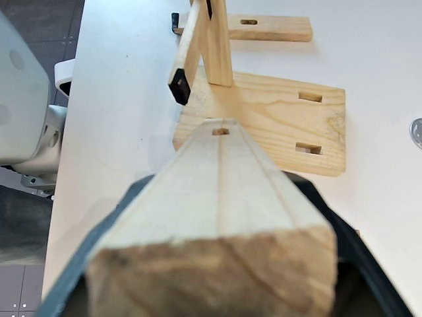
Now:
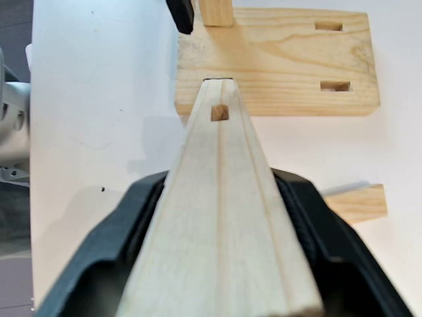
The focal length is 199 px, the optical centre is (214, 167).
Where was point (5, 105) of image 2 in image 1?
[46, 126]
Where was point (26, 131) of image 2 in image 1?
[57, 149]
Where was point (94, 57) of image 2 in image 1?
[124, 93]
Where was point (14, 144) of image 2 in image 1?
[46, 158]
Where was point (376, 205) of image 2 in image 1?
hidden
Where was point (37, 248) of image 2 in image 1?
[52, 253]
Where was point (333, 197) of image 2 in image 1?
hidden
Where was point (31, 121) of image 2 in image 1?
[63, 141]
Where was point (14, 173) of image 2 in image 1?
[33, 180]
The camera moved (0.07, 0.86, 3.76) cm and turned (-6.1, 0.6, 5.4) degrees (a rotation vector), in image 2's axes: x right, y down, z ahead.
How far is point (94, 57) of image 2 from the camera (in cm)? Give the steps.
Same point in image 1: (124, 93)
Lens distortion: small
Corrected for the turn = (124, 93) rotated by (6.1, -0.6, -5.4) degrees = (109, 77)
Parallax in y = 77 - 57 = 20 px
Pixels from centre = 77 - 167 = -90 px
Depth = (focal length * move down - pixels from centre * move ahead) / parallax = (199 * 0.86 - (-90) * 3.76) / 20 = (171.14 - (-338.4)) / 20 = 509.54 / 20 = 25.5 cm
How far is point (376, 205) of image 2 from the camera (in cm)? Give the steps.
Same point in image 1: hidden, so can't triangulate
Depth by eye ~ 21.5 cm
